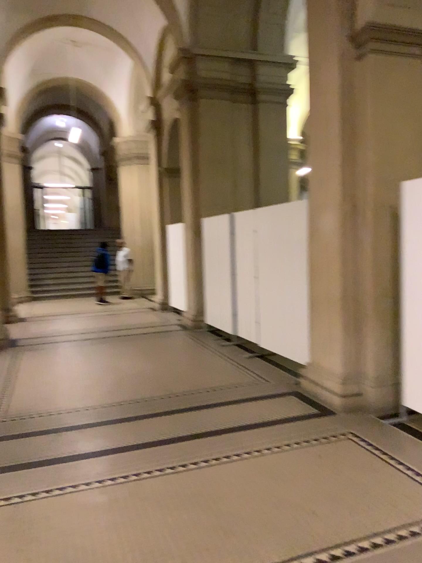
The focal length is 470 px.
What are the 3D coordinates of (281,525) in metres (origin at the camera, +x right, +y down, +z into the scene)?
(0.37, 1.30, 2.47)

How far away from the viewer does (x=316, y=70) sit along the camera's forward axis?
4102mm

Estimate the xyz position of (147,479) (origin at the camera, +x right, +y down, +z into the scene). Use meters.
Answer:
(-0.41, 1.28, 3.00)

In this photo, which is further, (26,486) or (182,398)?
(182,398)

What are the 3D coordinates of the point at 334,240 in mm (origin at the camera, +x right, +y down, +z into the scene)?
(1100, -361, 4207)

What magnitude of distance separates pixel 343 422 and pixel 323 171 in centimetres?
219

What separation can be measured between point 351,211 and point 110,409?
9.26 ft

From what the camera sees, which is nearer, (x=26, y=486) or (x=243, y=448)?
(x=26, y=486)

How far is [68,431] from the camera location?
385 centimetres

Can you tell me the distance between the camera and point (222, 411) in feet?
13.8

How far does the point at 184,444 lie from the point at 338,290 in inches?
74.8

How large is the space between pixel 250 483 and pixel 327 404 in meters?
1.50

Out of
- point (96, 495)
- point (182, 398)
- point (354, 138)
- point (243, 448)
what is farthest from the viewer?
point (182, 398)

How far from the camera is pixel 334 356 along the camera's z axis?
4.31 meters

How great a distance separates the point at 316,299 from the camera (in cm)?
443

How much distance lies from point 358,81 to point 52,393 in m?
4.11

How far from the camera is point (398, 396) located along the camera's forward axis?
4051 millimetres

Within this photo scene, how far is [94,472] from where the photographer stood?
3.11 m

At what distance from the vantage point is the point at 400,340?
4008 mm

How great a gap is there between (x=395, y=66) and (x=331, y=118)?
0.63m

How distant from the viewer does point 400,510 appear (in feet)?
8.46

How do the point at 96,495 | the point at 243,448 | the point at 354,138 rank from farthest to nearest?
the point at 354,138, the point at 243,448, the point at 96,495
